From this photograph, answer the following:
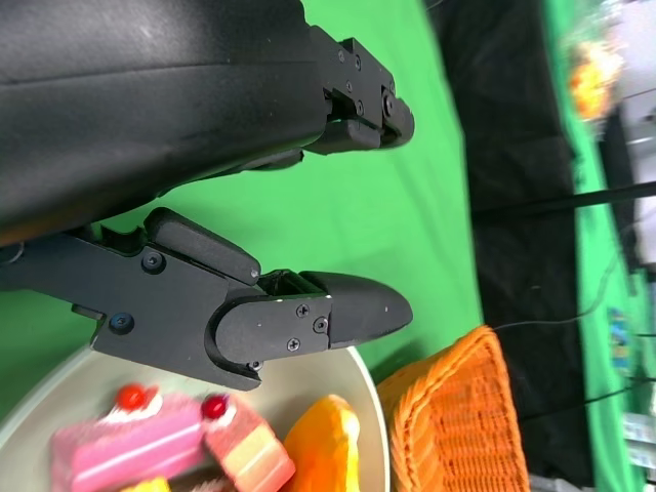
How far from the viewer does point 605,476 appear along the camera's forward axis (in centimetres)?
79.4

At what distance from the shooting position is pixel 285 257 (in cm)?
32.6

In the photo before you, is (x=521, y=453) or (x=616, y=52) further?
(x=616, y=52)

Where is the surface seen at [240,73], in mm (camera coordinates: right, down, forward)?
(-19, -35, 80)

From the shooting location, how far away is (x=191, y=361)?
10.8 cm

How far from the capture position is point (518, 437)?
16.23 inches

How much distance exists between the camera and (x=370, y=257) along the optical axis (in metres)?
0.403

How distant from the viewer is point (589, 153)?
0.794m

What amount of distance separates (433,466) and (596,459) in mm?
599

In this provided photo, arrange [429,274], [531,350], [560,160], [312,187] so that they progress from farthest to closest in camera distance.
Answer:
[531,350] → [560,160] → [429,274] → [312,187]

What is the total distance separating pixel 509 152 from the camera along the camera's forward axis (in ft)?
2.544

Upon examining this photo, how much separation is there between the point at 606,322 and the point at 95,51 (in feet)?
3.251

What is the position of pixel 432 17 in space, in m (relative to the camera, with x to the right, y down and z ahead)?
(0.193, -0.458, 0.792)

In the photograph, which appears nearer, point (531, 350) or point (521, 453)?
point (521, 453)

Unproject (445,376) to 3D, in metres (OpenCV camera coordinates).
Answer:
(0.090, 0.106, 0.329)

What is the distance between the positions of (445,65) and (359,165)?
1.722 ft

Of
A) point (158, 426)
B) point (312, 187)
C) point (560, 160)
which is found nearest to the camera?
point (158, 426)

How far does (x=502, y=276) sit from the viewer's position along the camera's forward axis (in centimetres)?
87.1

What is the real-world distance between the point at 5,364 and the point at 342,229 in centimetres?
26.2

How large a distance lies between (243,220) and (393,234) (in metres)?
0.189

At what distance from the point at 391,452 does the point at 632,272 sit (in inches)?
45.66

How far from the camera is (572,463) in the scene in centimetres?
83.9

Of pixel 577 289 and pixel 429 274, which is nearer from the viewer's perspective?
pixel 429 274
